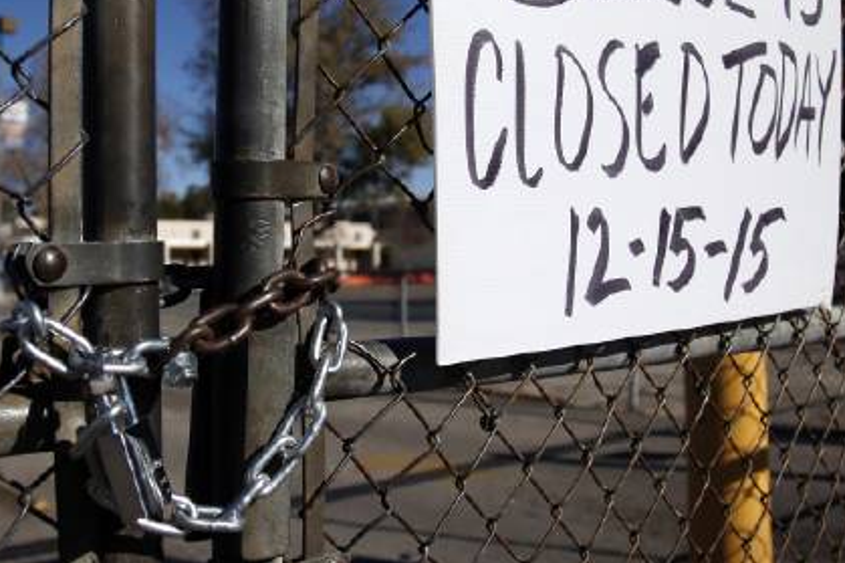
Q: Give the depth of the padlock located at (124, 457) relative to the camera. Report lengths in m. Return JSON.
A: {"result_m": 0.969}
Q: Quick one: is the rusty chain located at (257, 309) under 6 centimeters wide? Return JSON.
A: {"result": true}
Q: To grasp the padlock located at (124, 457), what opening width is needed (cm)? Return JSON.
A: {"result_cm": 4.1}
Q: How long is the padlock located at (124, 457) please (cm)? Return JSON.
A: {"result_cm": 9.1}
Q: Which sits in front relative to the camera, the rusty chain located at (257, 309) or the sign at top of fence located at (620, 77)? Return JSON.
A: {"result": "rusty chain"}
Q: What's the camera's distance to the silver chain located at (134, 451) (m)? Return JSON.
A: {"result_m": 0.973}
